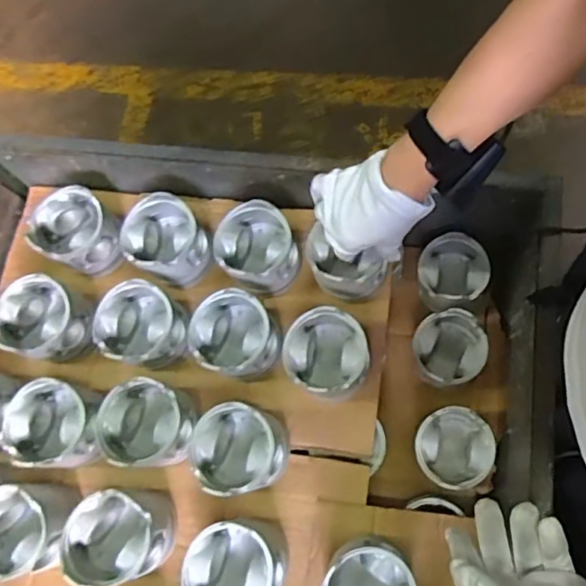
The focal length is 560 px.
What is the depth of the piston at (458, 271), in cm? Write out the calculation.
Endpoints: (453, 231), (453, 307)
Real size: about 10.2 cm
Apparent size = 307 - 231 = 76 px
Distance from the camera = focal length * real size / apparent size = 560 * 10.2 / 76 = 75.2 cm
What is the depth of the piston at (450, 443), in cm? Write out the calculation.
Endpoints: (455, 405), (455, 491)
Real size: about 10.7 cm
Apparent size = 491 - 405 = 86 px
Distance from the camera = focal length * real size / apparent size = 560 * 10.7 / 86 = 69.7 cm
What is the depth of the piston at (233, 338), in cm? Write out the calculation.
Endpoints: (187, 337), (280, 337)
Real size: about 10.8 cm
Apparent size = 280 - 187 = 93 px
Distance from the camera = focal length * real size / apparent size = 560 * 10.8 / 93 = 65.0 cm
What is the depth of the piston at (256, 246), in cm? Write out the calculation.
Endpoints: (260, 199), (260, 293)
Real size: about 11.5 cm
Apparent size = 293 - 199 = 94 px
Distance from the camera = focal length * real size / apparent size = 560 * 11.5 / 94 = 68.5 cm
